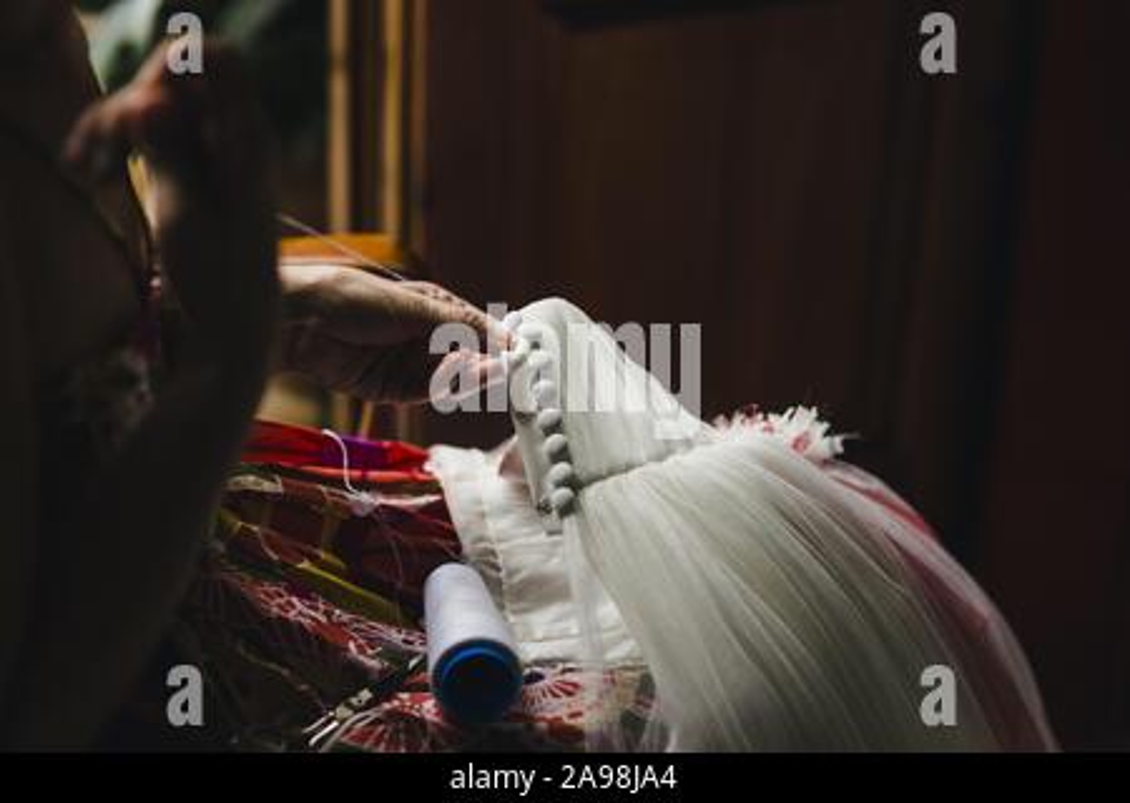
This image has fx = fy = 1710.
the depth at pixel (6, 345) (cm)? It's roughly 89.1 cm from the lens.
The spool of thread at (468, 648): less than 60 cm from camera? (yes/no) no
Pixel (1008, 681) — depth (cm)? The camera is 119.6 cm from pixel (1008, 681).
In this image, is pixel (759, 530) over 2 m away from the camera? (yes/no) no
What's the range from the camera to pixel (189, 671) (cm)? Estimated at 105.6 cm.
